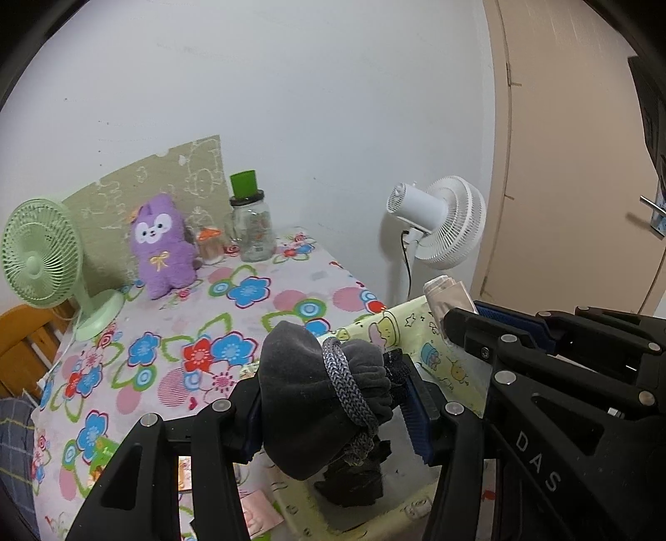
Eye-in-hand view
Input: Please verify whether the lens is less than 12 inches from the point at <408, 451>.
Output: Yes.
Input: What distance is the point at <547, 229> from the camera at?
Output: 28.8 inches.
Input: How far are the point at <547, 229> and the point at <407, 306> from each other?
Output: 37.2 inches.
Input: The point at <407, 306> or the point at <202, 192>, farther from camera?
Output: The point at <202, 192>.
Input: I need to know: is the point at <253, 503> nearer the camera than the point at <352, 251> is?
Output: Yes.
